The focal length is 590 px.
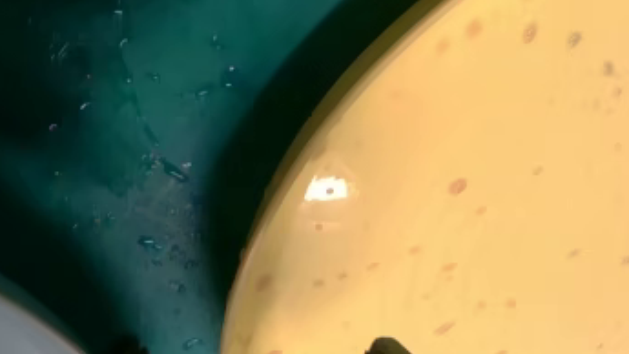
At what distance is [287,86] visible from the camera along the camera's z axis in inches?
4.33

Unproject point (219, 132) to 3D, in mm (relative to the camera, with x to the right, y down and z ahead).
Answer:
(-18, -8, 111)

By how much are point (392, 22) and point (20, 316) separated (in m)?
0.083

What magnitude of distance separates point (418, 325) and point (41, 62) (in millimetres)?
105

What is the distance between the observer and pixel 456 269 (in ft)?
0.467

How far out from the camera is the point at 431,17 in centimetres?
10.3

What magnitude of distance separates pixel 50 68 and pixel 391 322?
0.096 metres

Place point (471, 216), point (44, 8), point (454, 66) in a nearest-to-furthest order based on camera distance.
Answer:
point (44, 8), point (454, 66), point (471, 216)

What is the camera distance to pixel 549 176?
0.135 metres

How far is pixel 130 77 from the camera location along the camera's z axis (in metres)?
0.101

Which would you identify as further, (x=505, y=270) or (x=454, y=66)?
(x=505, y=270)

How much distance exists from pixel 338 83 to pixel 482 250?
57 mm

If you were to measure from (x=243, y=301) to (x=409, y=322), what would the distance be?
0.047 m

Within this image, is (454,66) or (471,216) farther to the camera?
(471,216)

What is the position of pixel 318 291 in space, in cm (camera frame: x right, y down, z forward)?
(0.0, 2.5, 13.3)

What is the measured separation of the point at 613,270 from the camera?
0.160 metres

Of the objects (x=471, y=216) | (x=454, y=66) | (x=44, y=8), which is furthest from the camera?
(x=471, y=216)

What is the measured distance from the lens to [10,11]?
89 mm

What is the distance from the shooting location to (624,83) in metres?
0.127

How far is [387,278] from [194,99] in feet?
0.203

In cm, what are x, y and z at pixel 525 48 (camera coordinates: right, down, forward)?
(4.0, -2.4, 11.5)

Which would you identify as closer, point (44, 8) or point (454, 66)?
point (44, 8)

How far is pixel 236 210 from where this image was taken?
0.121m
